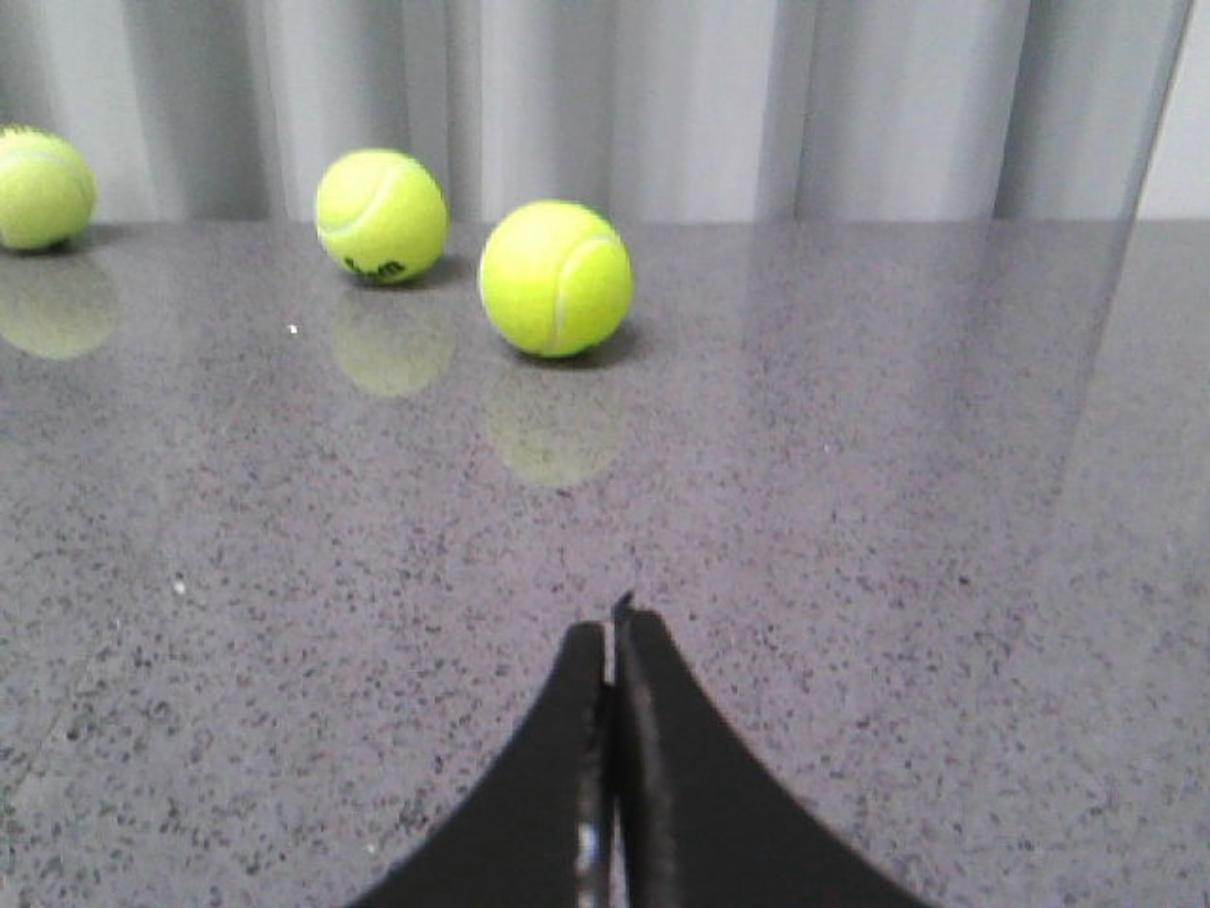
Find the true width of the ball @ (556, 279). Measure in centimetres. 6.5 cm
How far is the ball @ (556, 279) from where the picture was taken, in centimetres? 37.7 cm
